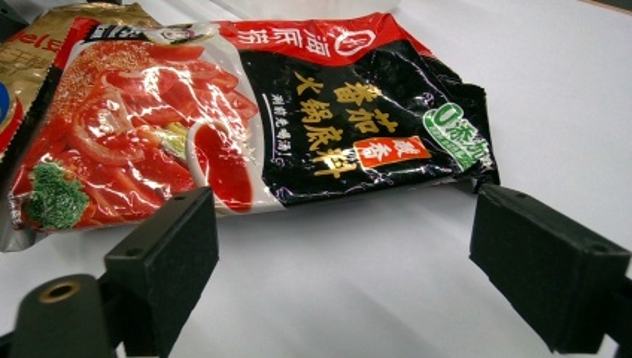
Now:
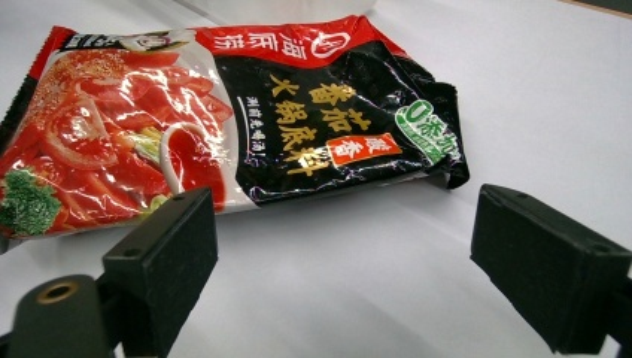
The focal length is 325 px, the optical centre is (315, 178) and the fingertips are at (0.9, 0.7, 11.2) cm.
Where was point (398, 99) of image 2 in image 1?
[427, 102]
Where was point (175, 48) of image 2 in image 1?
[199, 42]
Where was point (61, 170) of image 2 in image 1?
[89, 165]
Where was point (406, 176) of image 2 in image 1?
[434, 181]
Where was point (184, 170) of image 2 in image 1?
[210, 168]
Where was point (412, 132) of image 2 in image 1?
[441, 135]
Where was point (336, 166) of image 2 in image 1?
[364, 169]
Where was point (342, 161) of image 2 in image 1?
[370, 164]
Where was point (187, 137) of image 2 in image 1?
[213, 134]
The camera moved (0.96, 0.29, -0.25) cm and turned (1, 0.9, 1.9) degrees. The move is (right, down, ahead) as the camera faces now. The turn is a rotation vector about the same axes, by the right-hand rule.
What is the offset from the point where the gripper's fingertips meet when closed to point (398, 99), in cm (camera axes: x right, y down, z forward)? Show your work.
Same point in image 1: (427, 102)
Lens distortion: small
With the camera's turn undone = (427, 102) rotated by (-1, -0.9, -1.9) degrees = (418, 105)
Shift in x = 418 - 398 = 20 px
Pixels from centre = 418 - 315 = 103 px
Depth = (focal length × move right - pixels from centre × move ahead) / shift = (325 × 0.96 - 103 × (-0.25)) / 20 = (312 - (-25.75)) / 20 = 337.75 / 20 = 16.9 cm
Right of the camera = (x - centre x) × depth / focal length = (398 - 315) × 16.9 / 325 = 4.3 cm
Down from the camera = (y - centre y) × depth / focal length = (99 - 178) × 16.9 / 325 = -4.1 cm
Offset = (right, down, depth) - fingertips = (4.3, -4.1, 16.9) - (0.9, 0.7, 11.2) = (3.4, -4.8, 5.7) cm
Would the fingertips close on that exact spot? no
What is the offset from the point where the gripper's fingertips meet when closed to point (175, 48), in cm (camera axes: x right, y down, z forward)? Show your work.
Same point in image 1: (199, 42)
Lens distortion: small
With the camera's turn undone = (199, 42) rotated by (-1, -0.9, -1.9) degrees = (190, 52)
Shift in x = 190 - 175 = 15 px
Pixels from centre = 190 - 315 = -125 px
Depth = (focal length × move right - pixels from centre × move ahead) / shift = (325 × 0.96 - (-125) × (-0.25)) / 15 = (312 - 31.25) / 15 = 280.75 / 15 = 18.7 cm
Right of the camera = (x - centre x) × depth / focal length = (175 - 315) × 18.7 / 325 = -8.1 cm
Down from the camera = (y - centre y) × depth / focal length = (48 - 178) × 18.7 / 325 = -7.5 cm
Offset = (right, down, depth) - fingertips = (-8.1, -7.5, 18.7) - (0.9, 0.7, 11.2) = (-9.0, -8.2, 7.5) cm
Would the fingertips close on that exact spot? no
